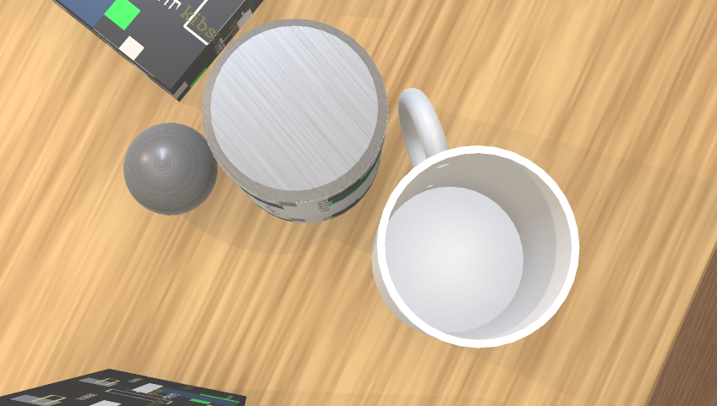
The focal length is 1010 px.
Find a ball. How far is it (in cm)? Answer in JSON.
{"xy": [170, 168], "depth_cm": 46.1}
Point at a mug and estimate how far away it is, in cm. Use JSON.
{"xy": [472, 238], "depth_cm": 49.8}
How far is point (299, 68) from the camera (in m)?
0.399
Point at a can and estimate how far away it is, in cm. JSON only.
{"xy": [297, 118], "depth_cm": 39.7}
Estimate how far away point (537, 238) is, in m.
0.455
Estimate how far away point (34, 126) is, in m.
0.507
